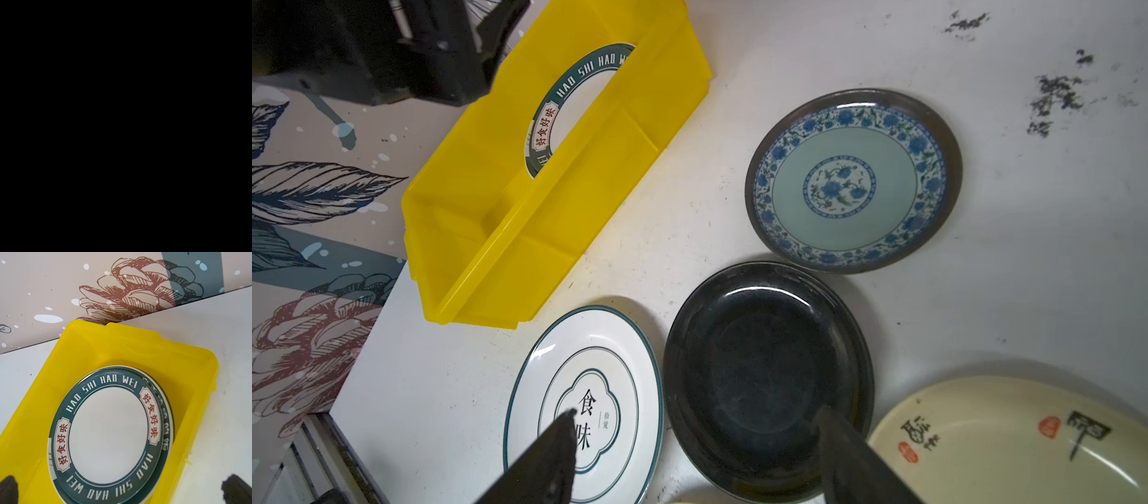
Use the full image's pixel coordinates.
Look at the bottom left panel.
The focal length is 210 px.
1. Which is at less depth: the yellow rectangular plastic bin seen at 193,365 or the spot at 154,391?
the yellow rectangular plastic bin seen at 193,365
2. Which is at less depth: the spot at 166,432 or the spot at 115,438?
the spot at 166,432
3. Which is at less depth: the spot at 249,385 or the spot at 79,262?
the spot at 249,385
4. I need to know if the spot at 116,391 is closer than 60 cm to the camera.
yes
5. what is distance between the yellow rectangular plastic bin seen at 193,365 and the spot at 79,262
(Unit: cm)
25.8 cm
